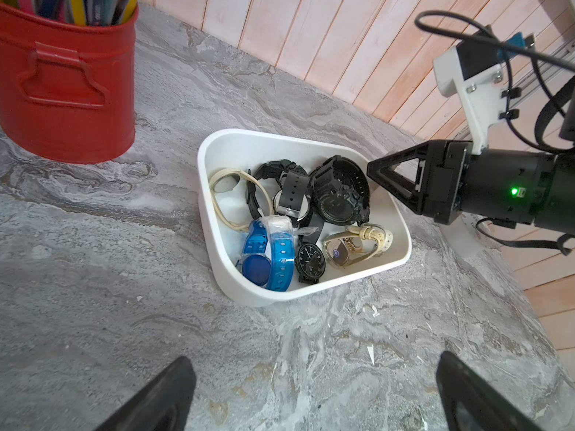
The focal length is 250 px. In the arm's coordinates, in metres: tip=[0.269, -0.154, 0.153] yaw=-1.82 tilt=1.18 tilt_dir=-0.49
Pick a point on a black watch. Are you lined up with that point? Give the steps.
Black watch: pixel (338, 193)
Going straight down, the gripper lands at: (223, 394)
Offset right in the image ≈ 0.068 m
Offset up in the image ≈ 0.170 m
Image right, in the arm's axes = (cos(yaw), sin(yaw)) = (cos(-1.82), sin(-1.82)) = (-0.247, -0.969)
Image up, in the arm's axes = (-sin(yaw), cos(yaw)) = (0.969, -0.247)
Move = offset right × image right + offset up × image up = 0.068 × (-0.247, -0.969) + 0.170 × (0.969, -0.247) = (0.148, -0.108) m
New position = tip + move = (0.269, -0.154) + (0.148, -0.108) = (0.417, -0.262) m
Distance to move = √(0.148² + (-0.108)²) = 0.183 m
Lined up (within 0.02 m)? 0.183 ≥ 0.02, so no
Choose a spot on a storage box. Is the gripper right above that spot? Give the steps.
Storage box: pixel (399, 228)
Going straight down, the gripper lands at: (223, 394)
Offset right in the image ≈ 0.170 m
Offset up in the image ≈ 0.169 m
Image right, in the arm's axes = (cos(yaw), sin(yaw)) = (cos(-1.82), sin(-1.82)) = (-0.247, -0.969)
Image up, in the arm's axes = (-sin(yaw), cos(yaw)) = (0.969, -0.247)
Move = offset right × image right + offset up × image up = 0.170 × (-0.247, -0.969) + 0.169 × (0.969, -0.247) = (0.122, -0.206) m
New position = tip + move = (0.269, -0.154) + (0.122, -0.206) = (0.391, -0.360) m
Distance to move = √(0.122² + (-0.206)²) = 0.239 m
Lined up (within 0.02 m)? 0.239 ≥ 0.02, so no
